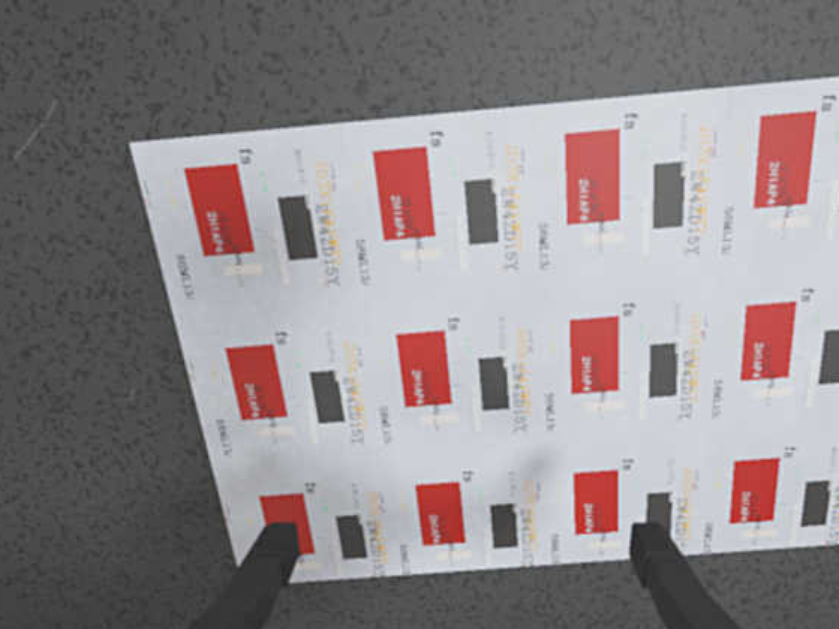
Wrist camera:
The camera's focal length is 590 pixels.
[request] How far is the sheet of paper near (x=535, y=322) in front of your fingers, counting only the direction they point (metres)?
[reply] 0.082
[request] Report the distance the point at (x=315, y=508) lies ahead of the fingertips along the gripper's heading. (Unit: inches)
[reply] 3.2
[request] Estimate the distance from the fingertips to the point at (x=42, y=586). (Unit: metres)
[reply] 0.244
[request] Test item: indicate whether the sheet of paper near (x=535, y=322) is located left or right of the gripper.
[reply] right
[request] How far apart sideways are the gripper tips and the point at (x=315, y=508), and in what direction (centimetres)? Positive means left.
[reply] +7.1
